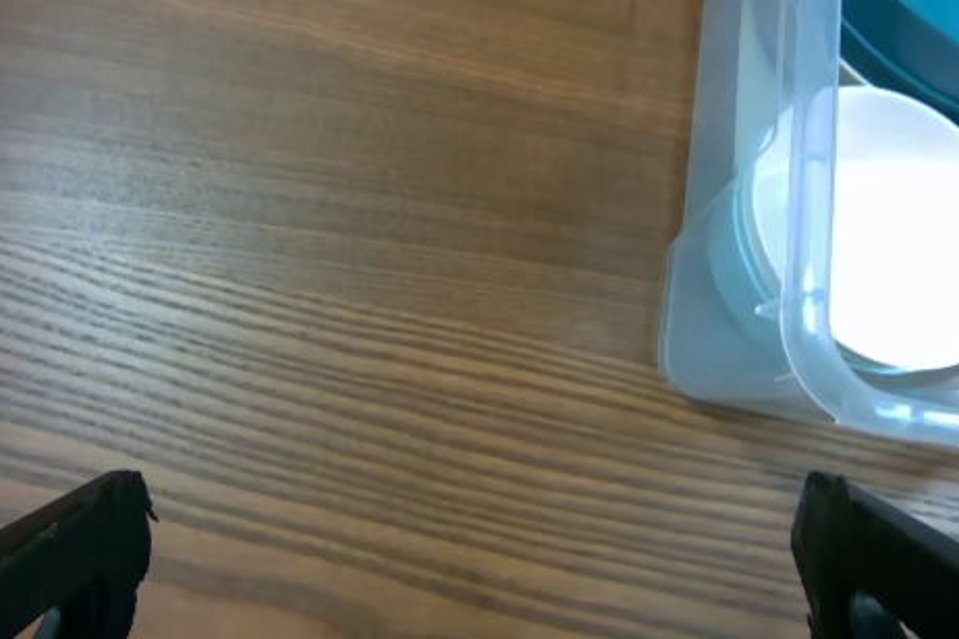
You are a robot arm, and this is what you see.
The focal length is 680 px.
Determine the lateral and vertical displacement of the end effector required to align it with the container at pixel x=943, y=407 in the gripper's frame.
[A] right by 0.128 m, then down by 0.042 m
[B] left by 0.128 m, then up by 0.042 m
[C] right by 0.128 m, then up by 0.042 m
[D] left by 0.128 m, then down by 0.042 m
A
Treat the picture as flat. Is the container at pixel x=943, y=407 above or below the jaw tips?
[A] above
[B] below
A
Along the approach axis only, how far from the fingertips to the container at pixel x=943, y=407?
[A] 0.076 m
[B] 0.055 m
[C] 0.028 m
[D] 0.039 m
A
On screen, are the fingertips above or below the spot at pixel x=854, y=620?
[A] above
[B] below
A
